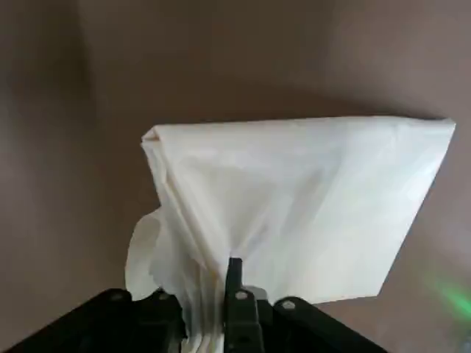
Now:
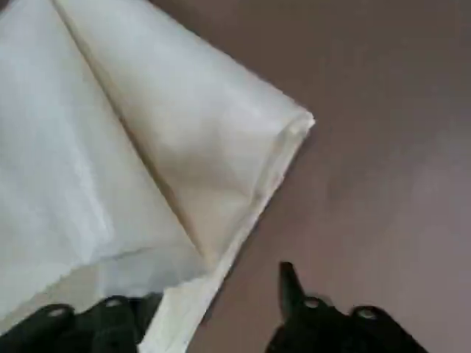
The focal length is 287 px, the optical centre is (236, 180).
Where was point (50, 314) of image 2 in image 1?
on the gripper
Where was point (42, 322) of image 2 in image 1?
on the gripper
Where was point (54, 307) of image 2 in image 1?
on the gripper
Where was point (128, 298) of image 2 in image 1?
on the gripper
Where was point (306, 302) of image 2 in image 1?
on the gripper
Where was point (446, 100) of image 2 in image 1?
out of view
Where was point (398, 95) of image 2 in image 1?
out of view
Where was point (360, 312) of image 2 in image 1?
on the gripper
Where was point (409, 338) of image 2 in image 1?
on the gripper
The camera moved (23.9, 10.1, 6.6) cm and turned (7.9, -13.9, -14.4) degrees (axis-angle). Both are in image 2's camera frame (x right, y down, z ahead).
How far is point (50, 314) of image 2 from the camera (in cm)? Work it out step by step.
In image 1: it moves with the camera, so can't triangulate
Depth by eye ≈ 9.7 cm
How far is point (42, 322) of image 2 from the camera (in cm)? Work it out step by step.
In image 1: it moves with the camera, so can't triangulate
Depth by eye ≈ 9.3 cm
